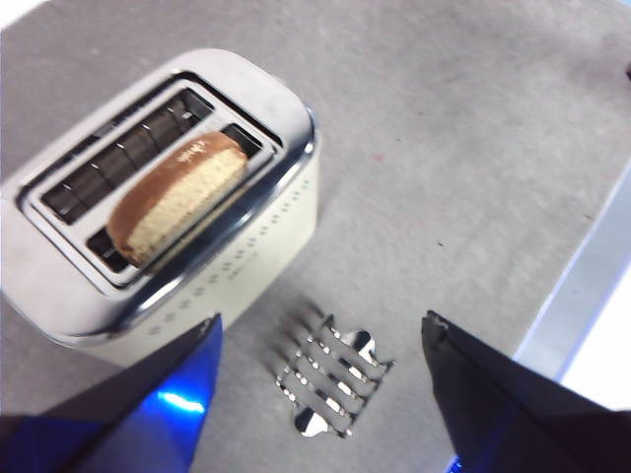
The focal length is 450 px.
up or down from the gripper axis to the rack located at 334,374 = Down.
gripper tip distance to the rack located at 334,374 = 0.34 m.
